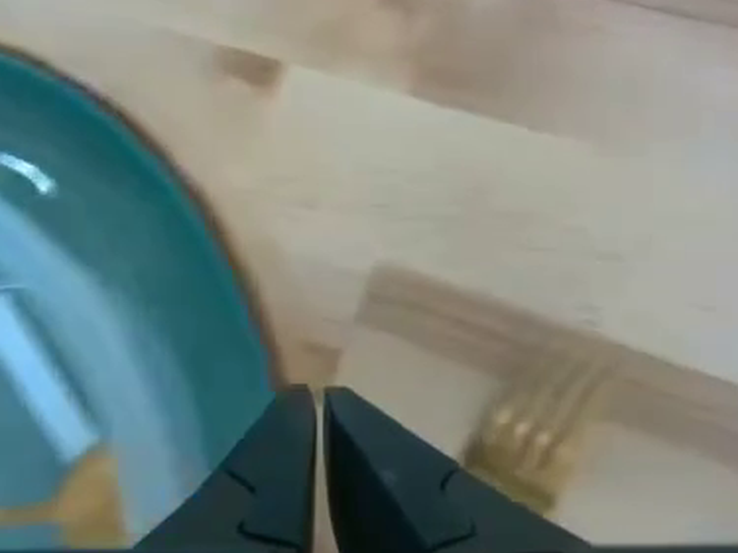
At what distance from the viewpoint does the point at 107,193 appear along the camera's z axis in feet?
0.579

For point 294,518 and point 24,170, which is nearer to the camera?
point 294,518

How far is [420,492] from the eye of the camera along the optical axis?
0.228ft

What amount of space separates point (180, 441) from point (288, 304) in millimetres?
49

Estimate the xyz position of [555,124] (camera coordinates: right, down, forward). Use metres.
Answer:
(0.047, -0.038, 0.173)

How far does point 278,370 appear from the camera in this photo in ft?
0.575

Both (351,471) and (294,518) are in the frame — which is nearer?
(294,518)

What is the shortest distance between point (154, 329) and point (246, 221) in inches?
1.60

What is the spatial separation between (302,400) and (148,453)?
0.097 m

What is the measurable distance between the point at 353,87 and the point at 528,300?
74 mm

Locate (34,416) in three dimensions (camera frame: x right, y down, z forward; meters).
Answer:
(-0.099, 0.041, 0.175)

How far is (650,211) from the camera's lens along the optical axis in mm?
169

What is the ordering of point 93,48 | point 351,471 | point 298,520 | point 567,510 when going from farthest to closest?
point 93,48, point 567,510, point 351,471, point 298,520

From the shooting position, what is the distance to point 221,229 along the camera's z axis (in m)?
0.180

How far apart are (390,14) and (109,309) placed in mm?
114

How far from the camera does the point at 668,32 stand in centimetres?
17.2

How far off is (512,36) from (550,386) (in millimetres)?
91

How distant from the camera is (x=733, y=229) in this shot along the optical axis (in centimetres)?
16.7

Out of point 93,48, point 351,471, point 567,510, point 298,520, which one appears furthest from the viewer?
point 93,48

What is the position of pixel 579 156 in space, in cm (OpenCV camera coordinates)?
(5.2, -3.0, 17.2)

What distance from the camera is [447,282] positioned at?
0.567ft

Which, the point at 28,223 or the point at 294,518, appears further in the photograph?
the point at 28,223

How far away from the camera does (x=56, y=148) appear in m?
0.176
